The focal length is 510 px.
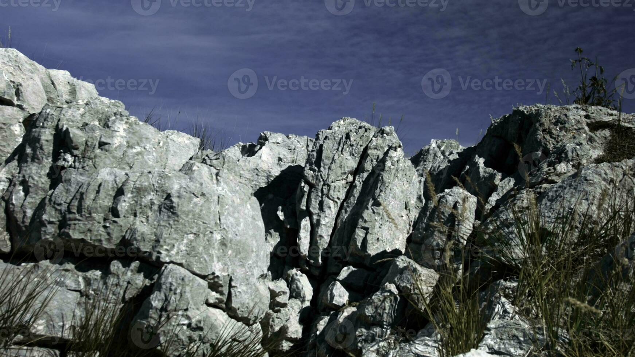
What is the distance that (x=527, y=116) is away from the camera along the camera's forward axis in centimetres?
786

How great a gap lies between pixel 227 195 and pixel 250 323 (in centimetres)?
148

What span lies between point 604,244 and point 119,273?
4844 millimetres

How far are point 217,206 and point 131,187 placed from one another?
95cm

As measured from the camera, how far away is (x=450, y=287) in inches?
174

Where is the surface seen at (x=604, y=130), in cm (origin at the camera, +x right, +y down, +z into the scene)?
(421, -70, 746)

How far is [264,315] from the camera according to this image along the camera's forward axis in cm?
604

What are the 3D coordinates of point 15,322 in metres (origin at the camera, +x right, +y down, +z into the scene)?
(-2.68, 1.28, 4.52)

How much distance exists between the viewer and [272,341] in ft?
20.0

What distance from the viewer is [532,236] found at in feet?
16.0

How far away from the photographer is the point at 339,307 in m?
6.32

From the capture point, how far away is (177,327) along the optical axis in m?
5.00

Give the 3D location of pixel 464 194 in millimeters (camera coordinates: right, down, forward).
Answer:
(1848, 200, 6418)

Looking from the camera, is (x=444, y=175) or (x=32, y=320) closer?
(x=32, y=320)

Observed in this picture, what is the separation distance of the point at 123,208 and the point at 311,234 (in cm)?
266

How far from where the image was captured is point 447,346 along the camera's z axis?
163 inches

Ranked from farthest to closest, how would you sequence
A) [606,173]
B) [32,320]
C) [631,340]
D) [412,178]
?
[412,178]
[606,173]
[32,320]
[631,340]

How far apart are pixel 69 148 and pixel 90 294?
5.82 feet

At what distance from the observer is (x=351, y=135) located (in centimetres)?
756

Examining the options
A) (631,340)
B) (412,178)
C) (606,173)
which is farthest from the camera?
(412,178)

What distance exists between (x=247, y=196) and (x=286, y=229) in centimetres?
124

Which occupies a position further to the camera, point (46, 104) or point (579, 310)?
point (46, 104)

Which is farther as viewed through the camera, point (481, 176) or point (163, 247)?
point (481, 176)
